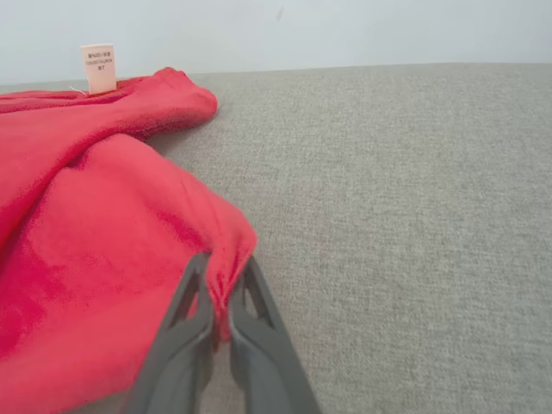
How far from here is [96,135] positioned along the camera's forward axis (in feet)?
0.663

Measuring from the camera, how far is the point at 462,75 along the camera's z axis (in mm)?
321

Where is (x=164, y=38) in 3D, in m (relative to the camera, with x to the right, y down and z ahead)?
(-0.136, -0.203, 0.527)

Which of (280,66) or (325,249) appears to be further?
(280,66)

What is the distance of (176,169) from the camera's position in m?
0.178

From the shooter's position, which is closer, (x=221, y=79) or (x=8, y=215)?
(x=8, y=215)

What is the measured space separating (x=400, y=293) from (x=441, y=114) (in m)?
0.146

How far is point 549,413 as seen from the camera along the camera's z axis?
4.96 inches

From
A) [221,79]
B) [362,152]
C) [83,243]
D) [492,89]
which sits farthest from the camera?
[221,79]

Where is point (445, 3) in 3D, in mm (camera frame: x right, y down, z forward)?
(168, -203, 464)

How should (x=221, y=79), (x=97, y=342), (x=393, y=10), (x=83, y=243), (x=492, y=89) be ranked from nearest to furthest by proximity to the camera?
(x=97, y=342)
(x=83, y=243)
(x=492, y=89)
(x=221, y=79)
(x=393, y=10)

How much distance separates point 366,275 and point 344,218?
0.116 ft

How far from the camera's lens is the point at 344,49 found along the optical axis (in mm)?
503

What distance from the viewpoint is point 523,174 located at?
0.215 m

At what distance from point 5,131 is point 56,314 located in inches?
3.96

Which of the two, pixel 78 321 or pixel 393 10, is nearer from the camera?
pixel 78 321

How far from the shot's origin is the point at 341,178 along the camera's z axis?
0.221 m

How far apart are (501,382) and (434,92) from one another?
0.688 ft

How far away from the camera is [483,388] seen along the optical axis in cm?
13.3

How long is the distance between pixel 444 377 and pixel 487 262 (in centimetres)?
5.6

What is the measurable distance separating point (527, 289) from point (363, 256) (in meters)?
0.059

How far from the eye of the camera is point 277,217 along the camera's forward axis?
0.655 feet

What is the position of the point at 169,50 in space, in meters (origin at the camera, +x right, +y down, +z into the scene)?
(-0.133, -0.192, 0.535)
